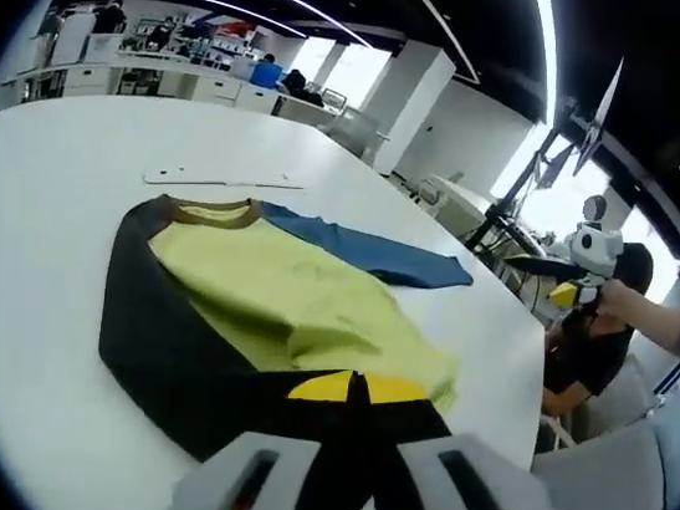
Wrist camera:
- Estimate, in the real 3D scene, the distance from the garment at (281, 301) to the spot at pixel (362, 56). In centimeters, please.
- 621.0 centimeters
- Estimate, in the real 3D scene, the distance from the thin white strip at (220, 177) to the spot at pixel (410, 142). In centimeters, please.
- 508.6 centimeters
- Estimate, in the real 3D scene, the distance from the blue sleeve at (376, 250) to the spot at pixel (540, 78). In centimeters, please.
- 403.6 centimeters
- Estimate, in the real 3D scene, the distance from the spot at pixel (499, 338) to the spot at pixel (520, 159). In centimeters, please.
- 467.8 centimeters
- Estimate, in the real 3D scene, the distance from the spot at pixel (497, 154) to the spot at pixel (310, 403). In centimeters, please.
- 502.9 centimeters
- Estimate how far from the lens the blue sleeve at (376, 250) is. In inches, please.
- 15.9 inches, roughly.
